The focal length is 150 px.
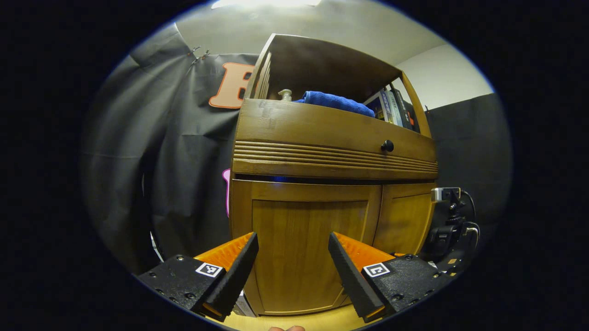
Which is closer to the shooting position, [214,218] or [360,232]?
[360,232]

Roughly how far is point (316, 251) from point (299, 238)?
0.161ft

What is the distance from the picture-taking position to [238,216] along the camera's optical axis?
195mm

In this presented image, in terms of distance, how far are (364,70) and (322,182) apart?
1.975 ft

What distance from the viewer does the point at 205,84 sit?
50.8cm

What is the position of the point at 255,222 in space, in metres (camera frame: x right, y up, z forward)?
(-0.059, -0.091, 0.202)

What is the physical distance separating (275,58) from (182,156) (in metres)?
0.56

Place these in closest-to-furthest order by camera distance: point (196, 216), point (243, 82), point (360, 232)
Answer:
point (360, 232) < point (196, 216) < point (243, 82)

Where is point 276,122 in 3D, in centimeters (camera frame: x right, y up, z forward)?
(-2.8, 8.0, 21.2)

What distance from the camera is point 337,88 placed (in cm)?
61.1

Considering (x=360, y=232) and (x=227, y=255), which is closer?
(x=227, y=255)

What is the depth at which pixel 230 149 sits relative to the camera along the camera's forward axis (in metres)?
0.54

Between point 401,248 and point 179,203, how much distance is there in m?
0.73

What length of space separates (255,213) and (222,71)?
2.615ft

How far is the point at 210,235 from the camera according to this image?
0.47 metres

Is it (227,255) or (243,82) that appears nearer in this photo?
(227,255)

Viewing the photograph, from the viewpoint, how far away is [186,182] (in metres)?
0.43

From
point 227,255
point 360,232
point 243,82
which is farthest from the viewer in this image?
point 243,82

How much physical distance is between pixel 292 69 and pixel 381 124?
1.630ft

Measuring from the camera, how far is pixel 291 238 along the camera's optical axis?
8.35 inches

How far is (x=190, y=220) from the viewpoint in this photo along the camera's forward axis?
42.6cm

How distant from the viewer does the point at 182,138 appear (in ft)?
1.43

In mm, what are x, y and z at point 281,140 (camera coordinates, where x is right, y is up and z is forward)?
(-20, 47, 210)
